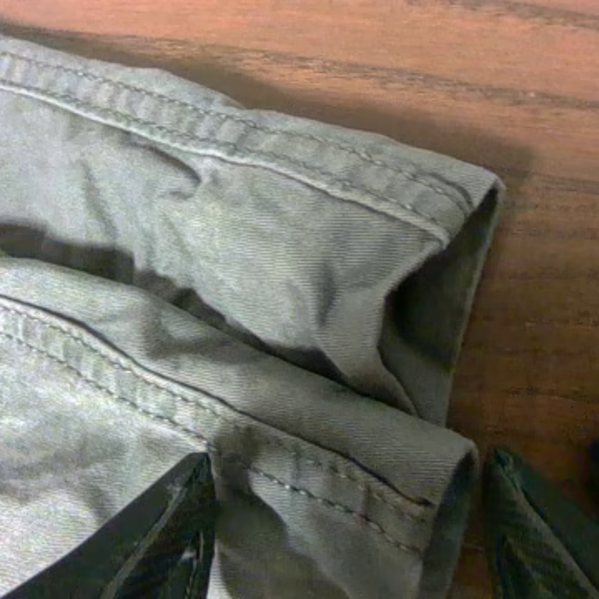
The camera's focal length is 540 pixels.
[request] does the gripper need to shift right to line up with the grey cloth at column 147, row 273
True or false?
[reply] false
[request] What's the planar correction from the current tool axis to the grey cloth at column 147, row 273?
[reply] 1.7in to the left / 1.1in up
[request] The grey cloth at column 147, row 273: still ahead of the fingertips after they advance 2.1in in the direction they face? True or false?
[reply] false
